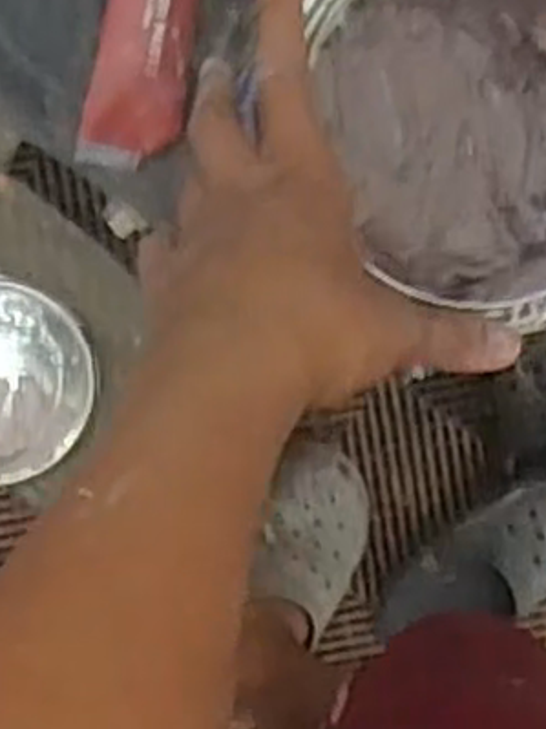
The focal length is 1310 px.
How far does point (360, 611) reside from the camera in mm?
1327

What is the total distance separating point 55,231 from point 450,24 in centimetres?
38.3

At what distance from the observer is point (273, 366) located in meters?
0.396

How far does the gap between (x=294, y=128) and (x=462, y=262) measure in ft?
0.684

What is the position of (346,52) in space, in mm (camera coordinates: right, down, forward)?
(38, -163, 694)

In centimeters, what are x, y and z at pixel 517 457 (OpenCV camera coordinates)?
(23.3, 8.9, 125.8)

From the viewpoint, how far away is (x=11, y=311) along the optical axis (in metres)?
0.979

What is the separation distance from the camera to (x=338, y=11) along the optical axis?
50.2 cm

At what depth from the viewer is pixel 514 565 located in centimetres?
123.9

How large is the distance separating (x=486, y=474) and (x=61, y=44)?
2.348 feet

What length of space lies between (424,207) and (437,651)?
0.318 meters

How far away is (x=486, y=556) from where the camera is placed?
124.8cm

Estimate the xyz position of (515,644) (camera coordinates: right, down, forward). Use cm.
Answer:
(15.6, 18.0, 84.1)

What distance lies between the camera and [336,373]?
1.393 ft

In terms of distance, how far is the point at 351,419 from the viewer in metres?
1.286

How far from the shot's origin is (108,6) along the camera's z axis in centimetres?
67.0
